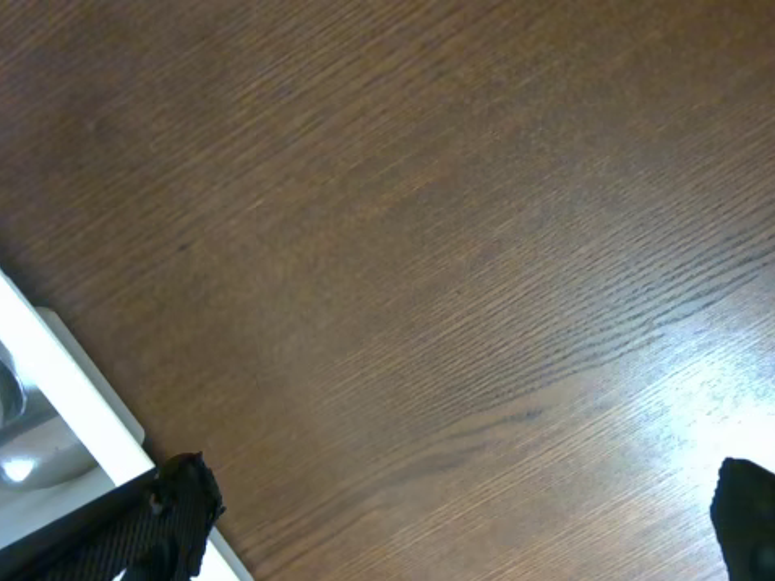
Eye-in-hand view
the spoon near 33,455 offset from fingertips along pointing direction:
12.0 cm
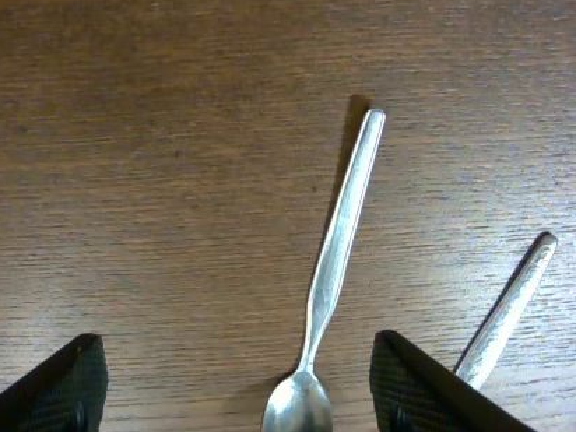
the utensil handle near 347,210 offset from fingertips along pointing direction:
5.5 cm
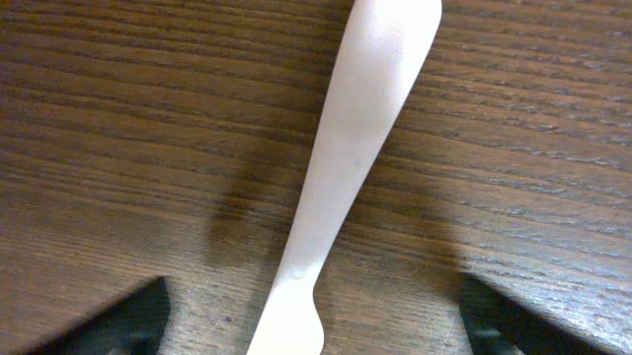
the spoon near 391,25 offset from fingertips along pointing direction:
1.8 cm
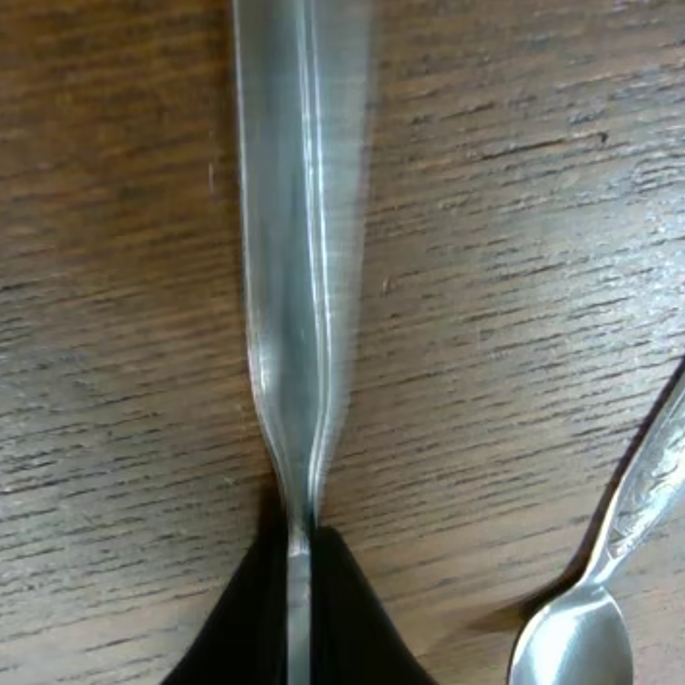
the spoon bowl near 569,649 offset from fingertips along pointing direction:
1.1 cm
